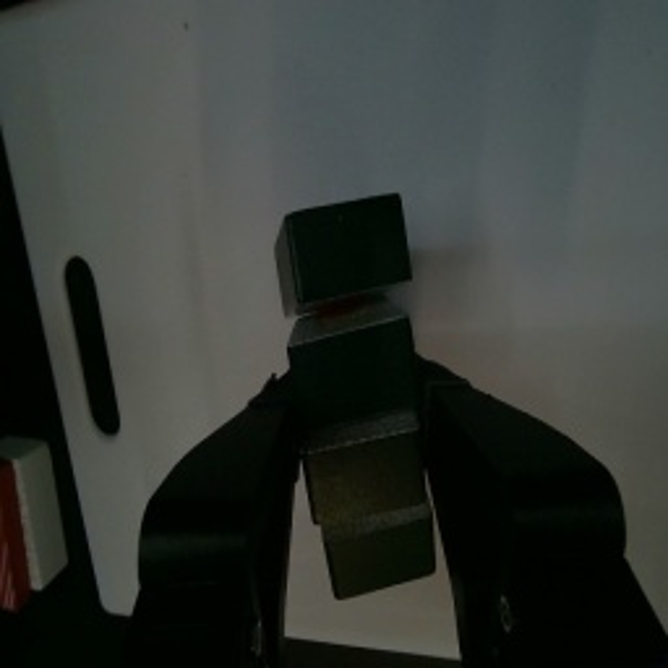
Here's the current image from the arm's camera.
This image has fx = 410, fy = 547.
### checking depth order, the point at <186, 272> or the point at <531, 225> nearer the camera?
It looks like the point at <531, 225> is nearer.

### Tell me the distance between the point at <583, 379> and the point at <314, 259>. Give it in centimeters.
Roughly 13.2 cm in a straight line.

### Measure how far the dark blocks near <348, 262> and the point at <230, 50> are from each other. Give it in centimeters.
It's about 11.8 cm.

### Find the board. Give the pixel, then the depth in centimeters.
<442, 105>, 16.8 cm

